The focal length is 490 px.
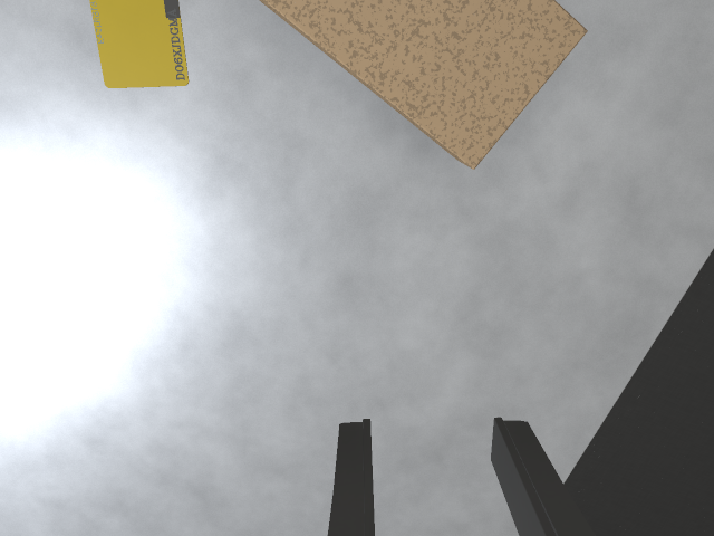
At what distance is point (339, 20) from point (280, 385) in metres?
0.258

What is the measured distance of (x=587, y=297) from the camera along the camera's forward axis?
35.6 centimetres

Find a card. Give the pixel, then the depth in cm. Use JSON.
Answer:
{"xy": [140, 42], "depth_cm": 30.6}

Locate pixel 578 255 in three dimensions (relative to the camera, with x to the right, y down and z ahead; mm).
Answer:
(155, -9, 346)

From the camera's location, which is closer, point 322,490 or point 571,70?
point 571,70

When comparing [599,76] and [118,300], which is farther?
[118,300]

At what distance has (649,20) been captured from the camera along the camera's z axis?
0.982ft

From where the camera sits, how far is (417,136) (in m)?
0.322

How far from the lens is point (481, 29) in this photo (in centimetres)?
25.6

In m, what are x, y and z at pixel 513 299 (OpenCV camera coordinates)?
(0.114, 0.023, 0.357)

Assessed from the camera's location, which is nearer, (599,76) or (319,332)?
(599,76)

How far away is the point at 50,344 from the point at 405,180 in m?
0.292

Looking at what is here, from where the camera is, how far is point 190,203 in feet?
1.109

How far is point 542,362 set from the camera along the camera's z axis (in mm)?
373

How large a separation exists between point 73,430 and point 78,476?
0.045 m

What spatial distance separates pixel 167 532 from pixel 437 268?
0.329 meters

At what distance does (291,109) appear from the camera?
0.318 meters

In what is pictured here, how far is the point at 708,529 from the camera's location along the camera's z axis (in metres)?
1.312
